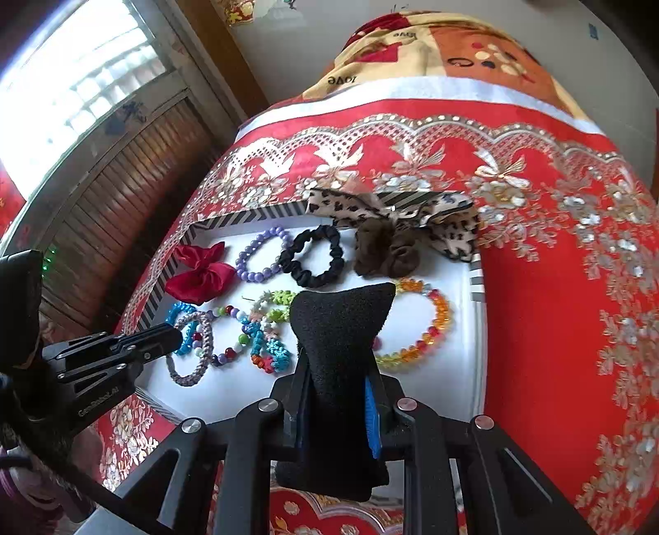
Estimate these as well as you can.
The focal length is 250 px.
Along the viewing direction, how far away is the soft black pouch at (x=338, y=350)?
0.101 metres
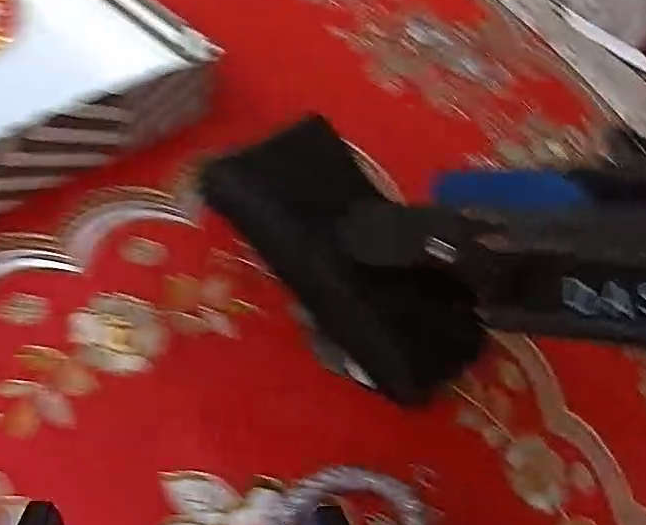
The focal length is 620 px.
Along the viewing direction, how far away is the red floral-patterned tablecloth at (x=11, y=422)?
0.151 metres
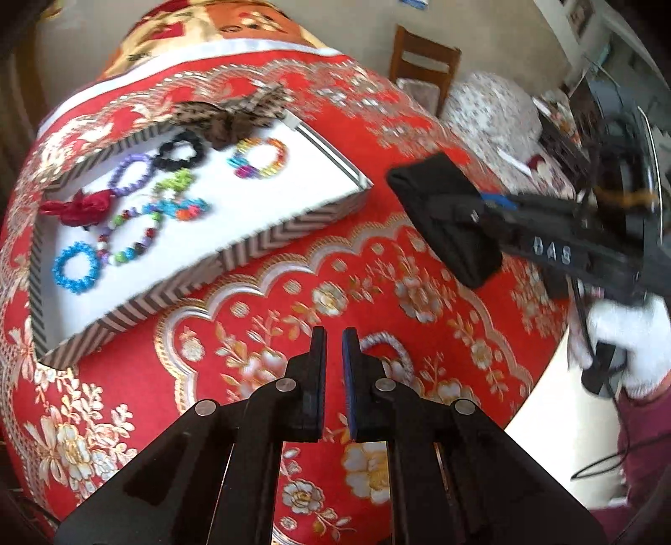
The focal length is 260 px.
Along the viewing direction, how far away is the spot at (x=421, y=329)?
0.209 metres
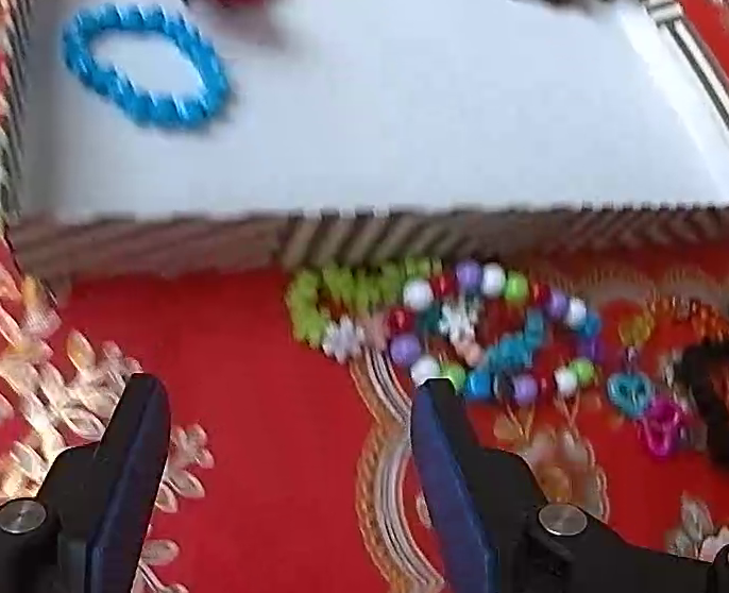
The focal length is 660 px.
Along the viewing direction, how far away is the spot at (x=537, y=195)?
0.260 metres
